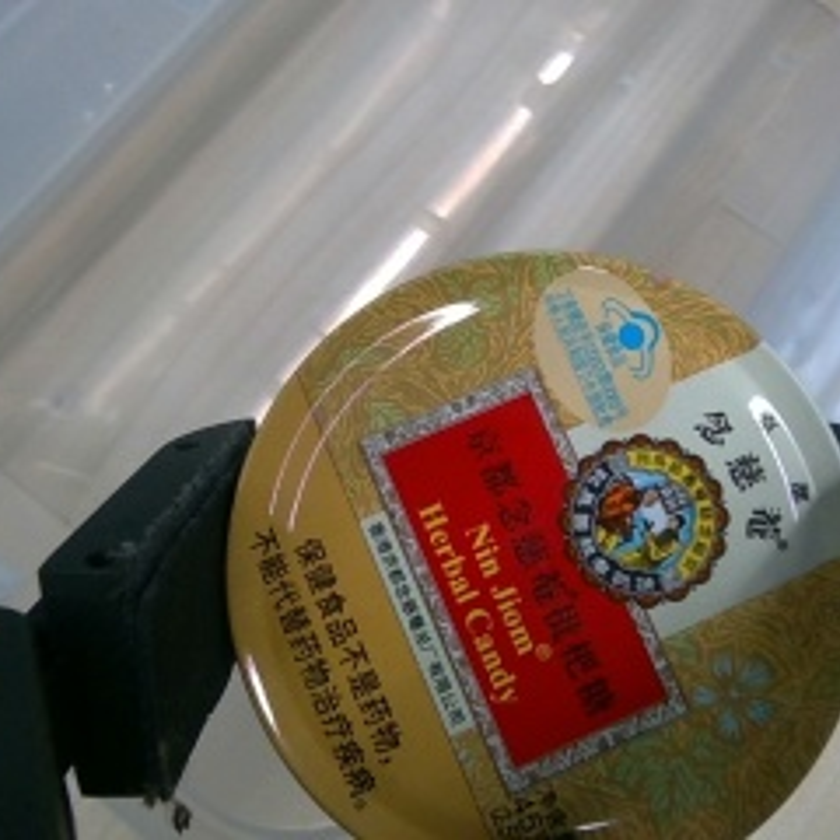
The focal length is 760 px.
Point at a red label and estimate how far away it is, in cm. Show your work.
Pixel: (551, 638)
Endpoints: (452, 424), (593, 733)
Size in the image = sqrt((593 - 452)**2 + (733 - 424)**2) = 340 px
True size ~ 3.4 cm
Distance from the camera = focal length * true size / size in the image = 760 * 3.4 / 340 = 7.6 cm
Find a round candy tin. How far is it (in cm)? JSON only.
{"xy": [551, 568], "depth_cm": 7.8}
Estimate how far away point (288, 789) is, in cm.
21.8
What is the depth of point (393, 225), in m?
0.258
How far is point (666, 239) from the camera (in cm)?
25.9
